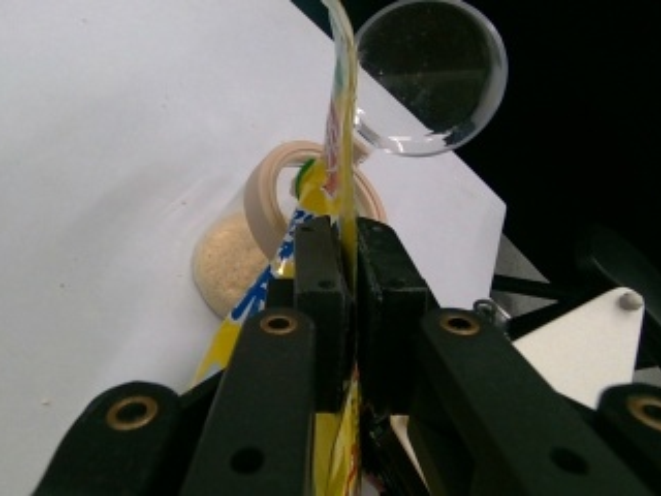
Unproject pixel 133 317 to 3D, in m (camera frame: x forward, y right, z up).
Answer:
(0.238, -0.108, -0.038)

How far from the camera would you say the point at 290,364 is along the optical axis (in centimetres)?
6.4

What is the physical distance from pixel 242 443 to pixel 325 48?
0.468m

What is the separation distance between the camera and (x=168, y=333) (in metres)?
0.245

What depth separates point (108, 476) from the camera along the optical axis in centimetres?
4.7

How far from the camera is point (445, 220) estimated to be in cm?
44.8

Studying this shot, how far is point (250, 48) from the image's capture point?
15.46 inches

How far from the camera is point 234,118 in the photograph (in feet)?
1.134

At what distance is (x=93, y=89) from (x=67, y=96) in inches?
0.75

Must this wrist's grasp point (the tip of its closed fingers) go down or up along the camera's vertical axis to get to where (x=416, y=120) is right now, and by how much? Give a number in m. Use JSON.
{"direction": "up", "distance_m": 0.070}

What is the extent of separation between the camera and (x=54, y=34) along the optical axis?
0.283 metres

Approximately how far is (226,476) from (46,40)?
1.087 feet

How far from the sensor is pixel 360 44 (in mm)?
215

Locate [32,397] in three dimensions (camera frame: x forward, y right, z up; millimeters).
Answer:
(196, -138, -69)

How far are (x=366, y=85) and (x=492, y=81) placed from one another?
0.061 m

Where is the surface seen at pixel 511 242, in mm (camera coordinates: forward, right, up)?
(1494, 580, 17)

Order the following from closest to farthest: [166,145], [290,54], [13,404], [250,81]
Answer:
[13,404], [166,145], [250,81], [290,54]

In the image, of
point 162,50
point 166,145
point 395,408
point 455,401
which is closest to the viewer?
point 455,401

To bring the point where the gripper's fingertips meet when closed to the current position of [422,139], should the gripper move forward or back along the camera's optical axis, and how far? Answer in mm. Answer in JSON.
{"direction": "forward", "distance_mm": 134}

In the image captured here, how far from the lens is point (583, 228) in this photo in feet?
1.459

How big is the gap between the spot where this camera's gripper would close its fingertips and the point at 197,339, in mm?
170

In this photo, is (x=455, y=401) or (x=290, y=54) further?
(x=290, y=54)

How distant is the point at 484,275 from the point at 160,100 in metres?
0.330

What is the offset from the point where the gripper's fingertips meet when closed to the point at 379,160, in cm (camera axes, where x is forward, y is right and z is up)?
(31.7, 4.4, 8.5)

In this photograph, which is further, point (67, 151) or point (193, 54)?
point (193, 54)

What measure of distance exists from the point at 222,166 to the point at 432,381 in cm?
27.8
